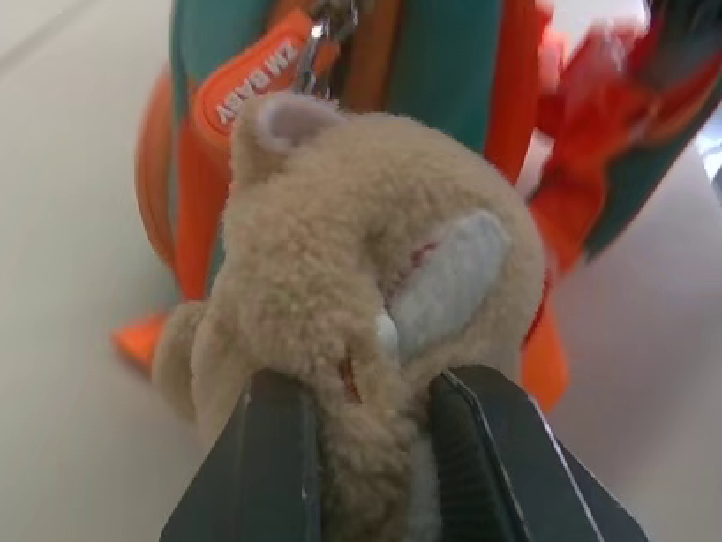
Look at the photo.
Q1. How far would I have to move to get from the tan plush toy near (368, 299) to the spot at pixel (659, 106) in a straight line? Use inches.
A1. Somewhere around 8.0 inches.

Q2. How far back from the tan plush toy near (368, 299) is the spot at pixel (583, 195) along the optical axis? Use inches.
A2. by 7.4 inches

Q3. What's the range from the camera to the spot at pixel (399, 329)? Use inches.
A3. 3.5 inches, roughly.

